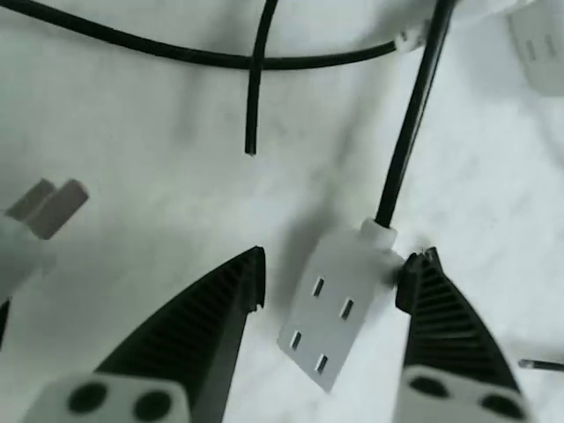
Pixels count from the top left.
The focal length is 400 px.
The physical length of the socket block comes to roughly 0.06m.
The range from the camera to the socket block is 0.15m.
